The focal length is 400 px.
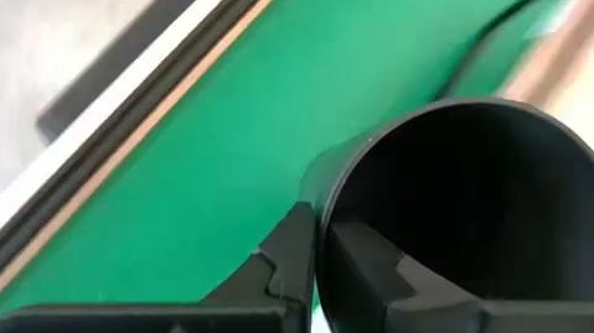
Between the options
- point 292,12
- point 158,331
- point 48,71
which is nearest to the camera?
point 158,331

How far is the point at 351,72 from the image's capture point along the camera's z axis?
1.272ft

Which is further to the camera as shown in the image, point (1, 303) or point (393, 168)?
point (1, 303)

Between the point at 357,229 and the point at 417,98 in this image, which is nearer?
the point at 357,229

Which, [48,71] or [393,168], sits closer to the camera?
[393,168]

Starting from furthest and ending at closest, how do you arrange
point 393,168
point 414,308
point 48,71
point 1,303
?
point 48,71 > point 1,303 > point 393,168 > point 414,308

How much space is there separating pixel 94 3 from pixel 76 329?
1.448 meters

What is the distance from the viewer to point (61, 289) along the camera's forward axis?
1.050 feet

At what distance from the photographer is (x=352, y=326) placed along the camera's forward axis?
7.5cm

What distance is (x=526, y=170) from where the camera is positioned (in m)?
0.120

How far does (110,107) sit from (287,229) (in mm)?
298

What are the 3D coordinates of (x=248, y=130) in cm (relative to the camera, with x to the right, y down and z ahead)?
(-4.4, -3.3, 36.4)

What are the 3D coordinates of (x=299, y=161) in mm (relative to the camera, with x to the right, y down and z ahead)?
(2, -5, 367)

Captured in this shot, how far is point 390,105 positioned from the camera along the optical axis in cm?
38.9

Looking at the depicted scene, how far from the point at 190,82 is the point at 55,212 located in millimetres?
158

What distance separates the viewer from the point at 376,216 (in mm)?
162

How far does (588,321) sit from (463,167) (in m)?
0.109

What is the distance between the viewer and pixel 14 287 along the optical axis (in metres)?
0.316

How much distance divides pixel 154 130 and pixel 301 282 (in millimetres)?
315

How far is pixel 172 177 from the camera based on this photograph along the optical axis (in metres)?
0.346

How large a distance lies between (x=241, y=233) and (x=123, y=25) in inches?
44.54

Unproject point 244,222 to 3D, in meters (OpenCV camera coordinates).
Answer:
(-0.046, 0.048, 0.350)

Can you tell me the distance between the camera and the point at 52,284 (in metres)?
0.320
